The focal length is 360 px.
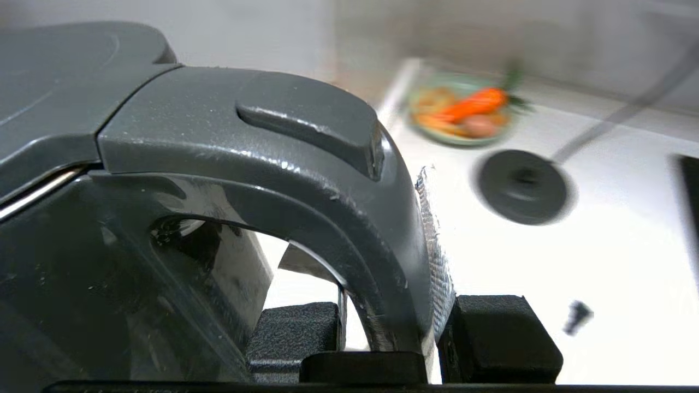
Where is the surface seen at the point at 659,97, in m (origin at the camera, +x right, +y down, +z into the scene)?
(0.529, -0.178, 0.598)

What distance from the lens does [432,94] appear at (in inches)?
26.23

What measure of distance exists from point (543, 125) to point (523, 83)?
91 mm

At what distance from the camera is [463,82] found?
0.683 meters

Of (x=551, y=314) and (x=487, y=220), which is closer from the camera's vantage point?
(x=551, y=314)

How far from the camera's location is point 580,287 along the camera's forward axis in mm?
443

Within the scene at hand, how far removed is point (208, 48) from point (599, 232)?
68.4cm

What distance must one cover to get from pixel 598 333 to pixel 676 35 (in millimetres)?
468

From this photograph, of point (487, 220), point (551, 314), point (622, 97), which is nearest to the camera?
point (551, 314)

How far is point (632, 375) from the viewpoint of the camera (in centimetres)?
37.9

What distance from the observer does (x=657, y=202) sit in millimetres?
528

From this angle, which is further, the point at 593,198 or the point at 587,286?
the point at 593,198

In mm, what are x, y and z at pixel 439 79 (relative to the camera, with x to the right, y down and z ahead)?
(174, -239, 690)

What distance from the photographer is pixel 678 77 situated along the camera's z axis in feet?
1.856

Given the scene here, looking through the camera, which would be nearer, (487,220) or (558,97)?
(487,220)

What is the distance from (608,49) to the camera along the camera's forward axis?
22.62 inches

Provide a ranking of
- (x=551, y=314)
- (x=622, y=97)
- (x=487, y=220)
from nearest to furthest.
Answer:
(x=551, y=314)
(x=487, y=220)
(x=622, y=97)

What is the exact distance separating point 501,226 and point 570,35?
0.354 metres

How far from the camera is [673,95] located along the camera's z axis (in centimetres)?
58.8

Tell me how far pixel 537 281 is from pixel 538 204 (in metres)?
0.119

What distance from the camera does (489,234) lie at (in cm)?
49.3

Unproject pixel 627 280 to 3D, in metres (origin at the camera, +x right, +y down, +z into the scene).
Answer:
(0.356, 0.100, 0.450)

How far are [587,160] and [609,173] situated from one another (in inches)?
1.49
